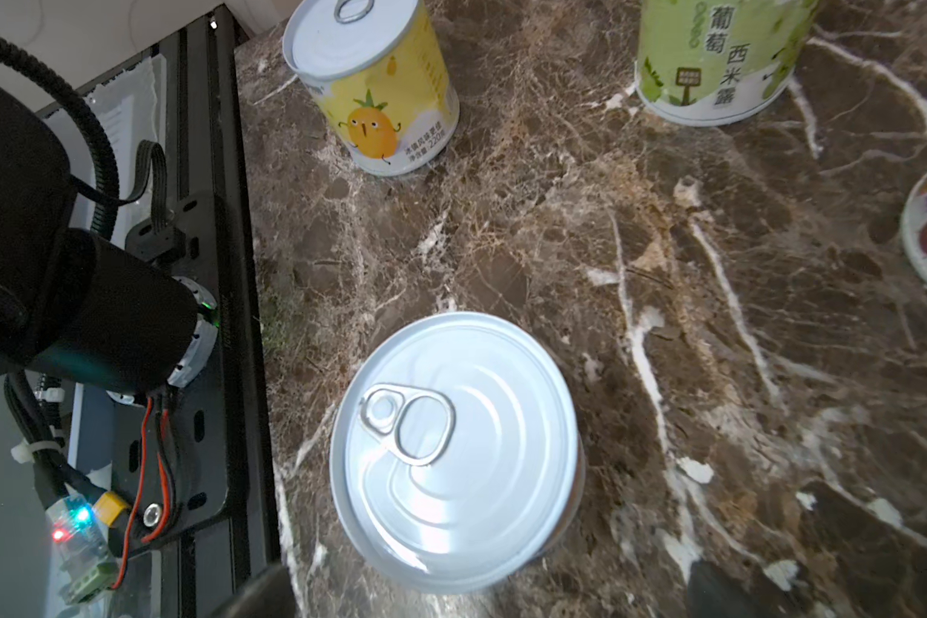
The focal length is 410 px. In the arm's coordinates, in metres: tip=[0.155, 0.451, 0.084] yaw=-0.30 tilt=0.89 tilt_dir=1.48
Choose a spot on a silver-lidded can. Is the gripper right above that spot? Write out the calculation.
Silver-lidded can: pixel (458, 459)
Where the gripper would land: (493, 580)
Error right in the image ≈ -0.011 m
Error up in the image ≈ 0.028 m
Image right, in the arm's axes = (cos(yaw), sin(yaw)) = (cos(-0.30), sin(-0.30)) = (0.955, -0.296)
Image up, in the arm's axes = (-sin(yaw), cos(yaw)) = (0.296, 0.955)
Move = error right × image right + error up × image up = -0.011 × (0.955, -0.296) + 0.028 × (0.296, 0.955) = (-0.002, 0.030) m
New position = tip + move = (0.155, 0.451) + (-0.002, 0.030) = (0.153, 0.481) m
Length of the move = √((-0.002)² + 0.030²) = 0.030 m
Lined up (within 0.02 m)? 0.030 ≥ 0.02, so no
